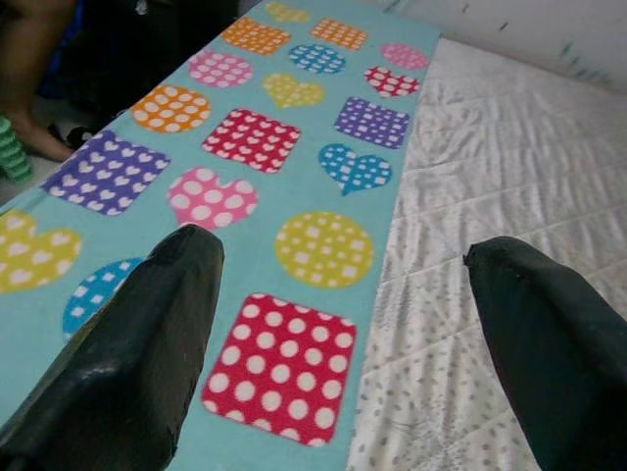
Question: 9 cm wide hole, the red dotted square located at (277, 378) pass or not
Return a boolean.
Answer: false

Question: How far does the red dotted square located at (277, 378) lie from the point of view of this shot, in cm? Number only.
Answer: 40.9

